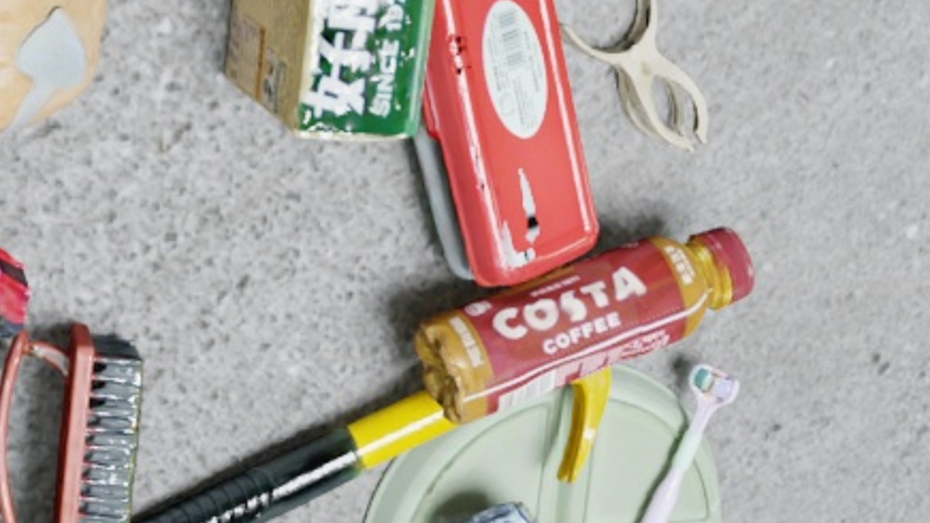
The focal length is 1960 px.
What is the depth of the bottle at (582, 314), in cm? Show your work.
Opposite edges: (424, 383), (750, 254)
Actual size ~ 17.9 cm
Size in the image = sqrt((750 - 424)**2 + (383 - 254)**2) = 351 px
Depth = focal length * actual size / size in the image = 1960 * 17.9 / 351 = 100.0 cm
